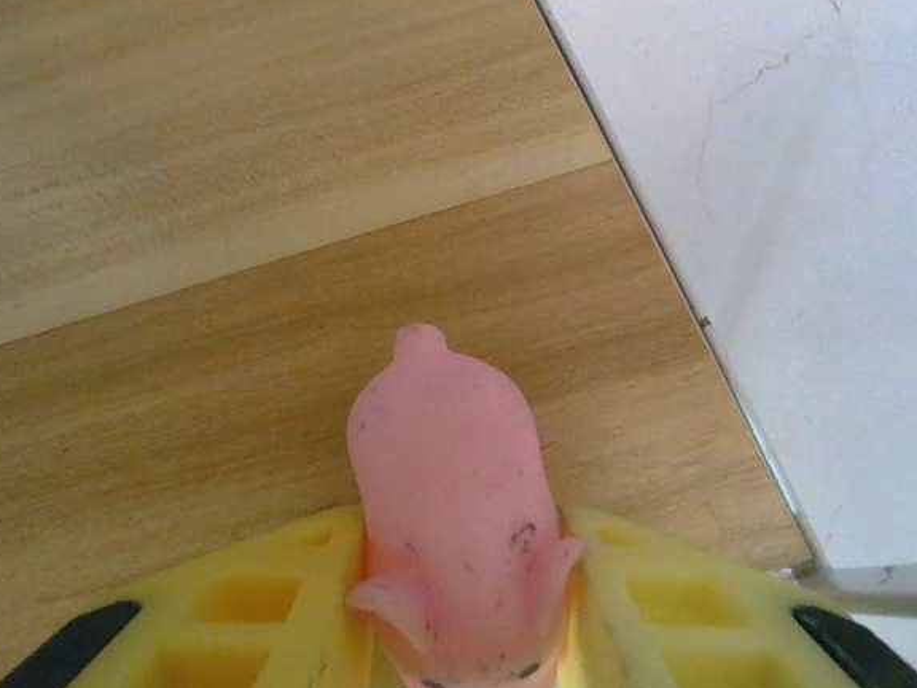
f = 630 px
the thin white leg seen at [890, 577] offset from fingertips along pointing direction: 3.9 inches
the thin white leg seen at [890, 577] lateral offset from jaws: 6.4 inches right
Cam view up-or-down from the tool axis for the thin white leg seen at [890, 577]: Down
